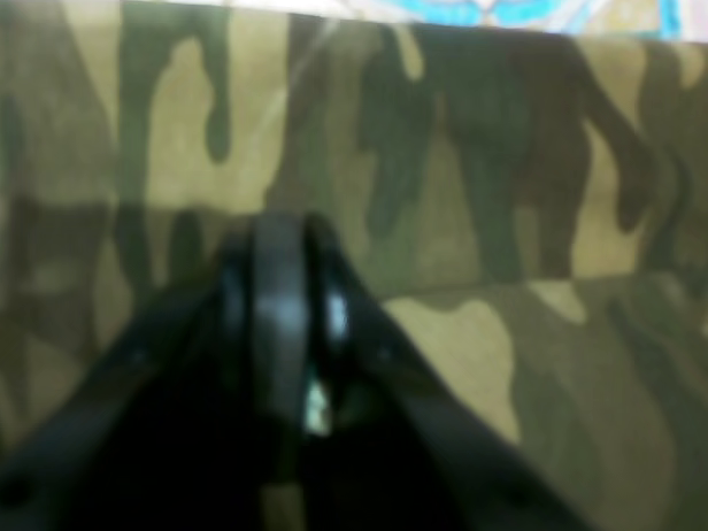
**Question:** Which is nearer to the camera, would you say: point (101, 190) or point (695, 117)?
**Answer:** Point (101, 190) sits closer.

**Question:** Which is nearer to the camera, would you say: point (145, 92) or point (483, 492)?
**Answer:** Point (483, 492) sits closer.

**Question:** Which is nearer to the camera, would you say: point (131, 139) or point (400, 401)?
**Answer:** Point (400, 401) sits closer.

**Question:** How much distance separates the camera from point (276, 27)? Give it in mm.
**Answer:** 129 mm from the camera.

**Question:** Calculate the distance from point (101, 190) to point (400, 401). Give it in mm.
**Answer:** It comes to 78 mm.

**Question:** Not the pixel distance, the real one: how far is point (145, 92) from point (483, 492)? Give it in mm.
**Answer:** Around 98 mm.

